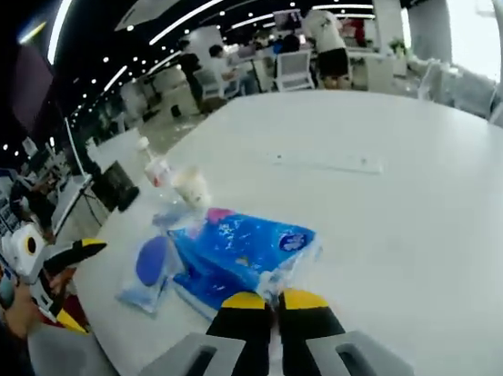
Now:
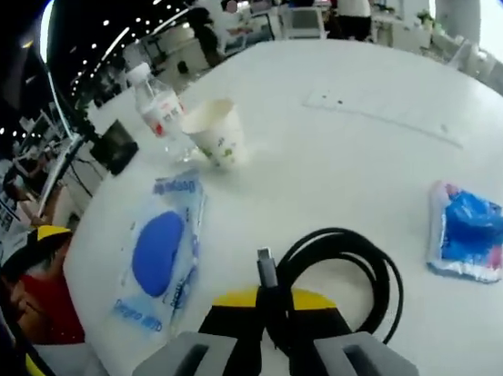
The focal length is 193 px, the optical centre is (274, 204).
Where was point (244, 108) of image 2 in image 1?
[215, 165]
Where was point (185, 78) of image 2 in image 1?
[178, 121]
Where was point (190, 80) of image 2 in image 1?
[183, 123]
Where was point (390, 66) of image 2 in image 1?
[337, 112]
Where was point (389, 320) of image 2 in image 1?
hidden
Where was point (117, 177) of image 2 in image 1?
[123, 213]
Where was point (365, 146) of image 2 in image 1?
[288, 188]
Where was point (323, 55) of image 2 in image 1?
[283, 110]
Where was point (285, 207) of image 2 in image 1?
hidden
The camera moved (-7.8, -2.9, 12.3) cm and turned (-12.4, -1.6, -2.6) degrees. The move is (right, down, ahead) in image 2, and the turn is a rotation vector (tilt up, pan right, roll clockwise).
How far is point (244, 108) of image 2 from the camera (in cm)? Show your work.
In image 1: (215, 165)
Lens distortion: too large to triangulate
Depth by eye: about 33.5 cm
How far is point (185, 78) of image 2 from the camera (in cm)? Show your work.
In image 1: (178, 121)
Lens distortion: too large to triangulate
Depth by eye: about 313.3 cm
